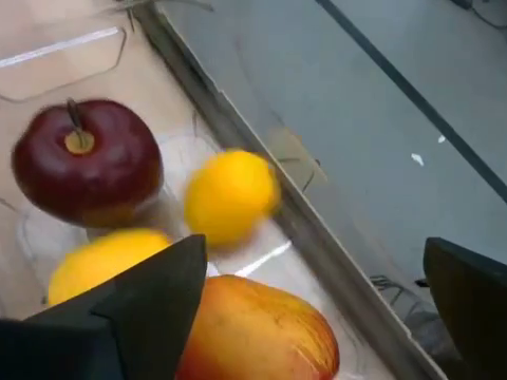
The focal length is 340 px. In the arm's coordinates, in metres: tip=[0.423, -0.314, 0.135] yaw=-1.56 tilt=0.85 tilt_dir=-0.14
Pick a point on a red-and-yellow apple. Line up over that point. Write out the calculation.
Red-and-yellow apple: pixel (254, 327)
Where the gripper would land: (284, 293)
Error right in the picture ≈ -0.015 m
Error up in the picture ≈ -0.017 m
Picture right, in the arm's axes = (cos(yaw), sin(yaw)) = (cos(-1.56), sin(-1.56)) = (0.011, -1.000)
Picture up, in the arm's axes = (-sin(yaw), cos(yaw)) = (1.000, 0.011)
Move = error right × picture right + error up × picture up = -0.015 × (0.011, -1.000) + (-0.017) × (1.000, 0.011) = (-0.017, 0.015) m
New position = tip + move = (0.423, -0.314) + (-0.017, 0.015) = (0.406, -0.299) m
Length of the move = √((-0.017)² + 0.015²) = 0.023 m
Lined up before moving (within 0.02 m)? 0.023 ≥ 0.02, so no
